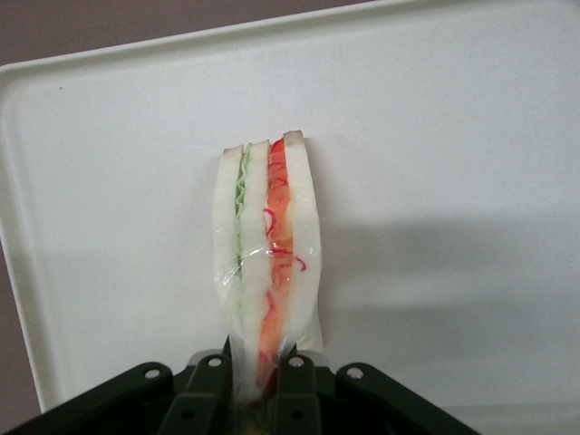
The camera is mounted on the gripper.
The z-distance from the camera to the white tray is two hundred four millimetres.
